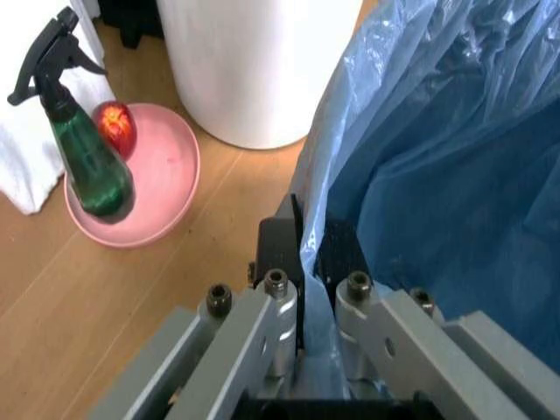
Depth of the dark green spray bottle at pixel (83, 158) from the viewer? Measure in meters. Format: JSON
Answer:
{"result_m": 0.364}
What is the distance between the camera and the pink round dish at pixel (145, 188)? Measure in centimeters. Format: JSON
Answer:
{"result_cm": 47.7}
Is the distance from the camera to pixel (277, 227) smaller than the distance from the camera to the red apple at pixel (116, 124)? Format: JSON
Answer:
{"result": true}
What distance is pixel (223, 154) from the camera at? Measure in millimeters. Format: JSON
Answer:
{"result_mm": 533}
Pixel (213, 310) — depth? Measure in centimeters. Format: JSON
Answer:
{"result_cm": 9.2}
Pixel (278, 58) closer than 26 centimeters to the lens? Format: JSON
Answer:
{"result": false}
